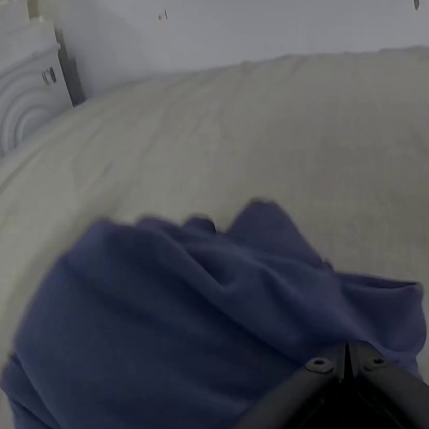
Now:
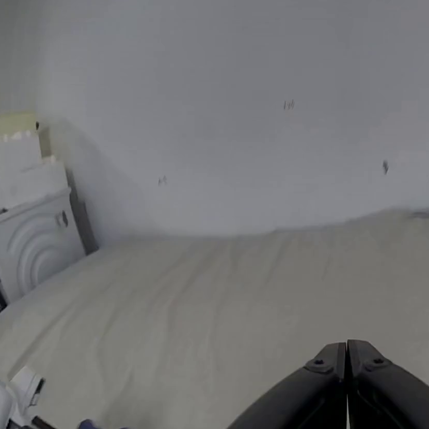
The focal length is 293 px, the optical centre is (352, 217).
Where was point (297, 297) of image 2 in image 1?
[325, 86]
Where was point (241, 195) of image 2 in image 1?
[252, 23]
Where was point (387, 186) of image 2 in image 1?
[416, 23]
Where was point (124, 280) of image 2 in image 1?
[114, 108]
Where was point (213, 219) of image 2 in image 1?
[218, 51]
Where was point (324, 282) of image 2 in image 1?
[356, 77]
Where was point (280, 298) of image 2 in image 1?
[304, 86]
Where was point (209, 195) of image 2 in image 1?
[215, 26]
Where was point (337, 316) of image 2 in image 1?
[379, 95]
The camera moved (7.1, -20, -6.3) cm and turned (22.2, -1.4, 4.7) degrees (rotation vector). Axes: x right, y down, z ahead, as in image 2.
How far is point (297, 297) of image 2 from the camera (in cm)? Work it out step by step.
In image 1: (325, 86)
Lens distortion: too large to triangulate
Estimated depth ≈ 60.8 cm
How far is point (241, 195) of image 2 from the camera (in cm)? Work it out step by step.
In image 1: (252, 23)
Lens distortion: too large to triangulate
Estimated depth ≈ 114.6 cm
